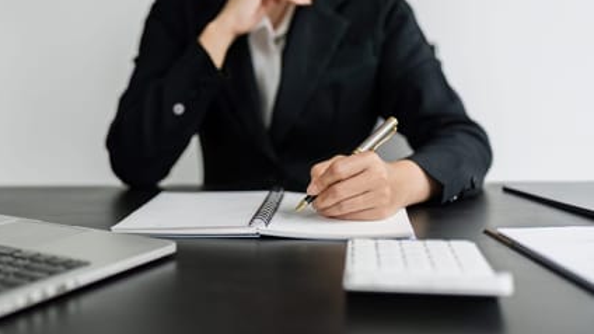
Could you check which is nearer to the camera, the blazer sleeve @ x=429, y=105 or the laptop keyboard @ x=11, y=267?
the laptop keyboard
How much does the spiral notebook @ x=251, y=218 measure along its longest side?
roughly 302 mm
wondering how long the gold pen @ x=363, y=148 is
roughly 145 mm
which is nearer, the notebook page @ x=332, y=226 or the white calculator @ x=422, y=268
the white calculator
